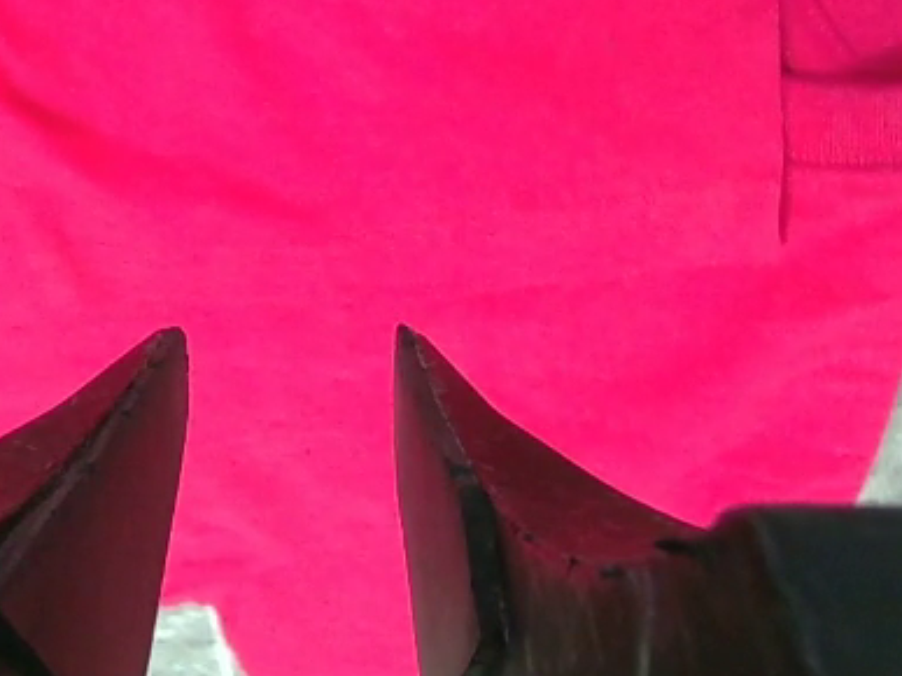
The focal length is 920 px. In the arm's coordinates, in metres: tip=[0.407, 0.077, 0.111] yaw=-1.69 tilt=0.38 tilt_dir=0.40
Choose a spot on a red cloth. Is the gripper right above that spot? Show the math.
Red cloth: at (17, 26)
Spot straight below the gripper: (375, 118)
Offset right in the image ≈ -0.091 m
Offset up in the image ≈ 0.019 m
Image right, in the arm's axes = (cos(yaw), sin(yaw)) = (cos(-1.69), sin(-1.69)) = (-0.119, -0.993)
Image up, in the arm's axes = (-sin(yaw), cos(yaw)) = (0.993, -0.119)
Move = offset right · image right + offset up · image up = -0.091 · (-0.119, -0.993) + 0.019 · (0.993, -0.119) = (0.030, 0.088) m
Goal = tip + move = (0.407, 0.077) + (0.030, 0.088) = (0.437, 0.165) m
Distance to move = √(0.030² + 0.088²) = 0.093 m
Lined up (within 0.02 m)? 0.093 ≥ 0.02, so no
